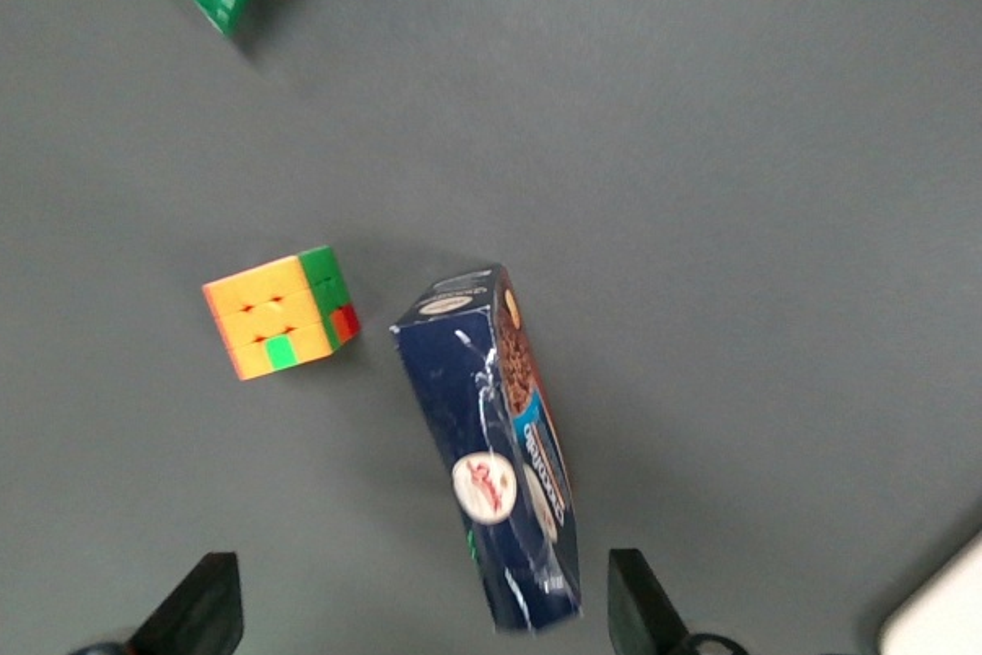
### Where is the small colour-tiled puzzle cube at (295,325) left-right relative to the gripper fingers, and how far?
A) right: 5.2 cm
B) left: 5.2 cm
B

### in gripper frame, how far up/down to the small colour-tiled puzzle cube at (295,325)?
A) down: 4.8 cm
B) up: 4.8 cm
B

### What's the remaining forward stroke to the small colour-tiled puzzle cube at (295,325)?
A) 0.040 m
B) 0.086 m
B

